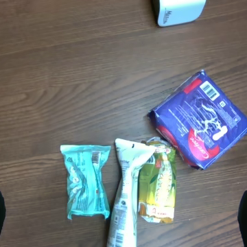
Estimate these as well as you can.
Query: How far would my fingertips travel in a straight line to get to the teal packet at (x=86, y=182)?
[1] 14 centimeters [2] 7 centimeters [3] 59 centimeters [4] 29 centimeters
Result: [4] 29 centimeters
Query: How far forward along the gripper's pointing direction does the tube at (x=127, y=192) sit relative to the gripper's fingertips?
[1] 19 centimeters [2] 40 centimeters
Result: [1] 19 centimeters
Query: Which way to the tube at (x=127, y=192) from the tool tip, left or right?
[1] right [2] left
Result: [1] right
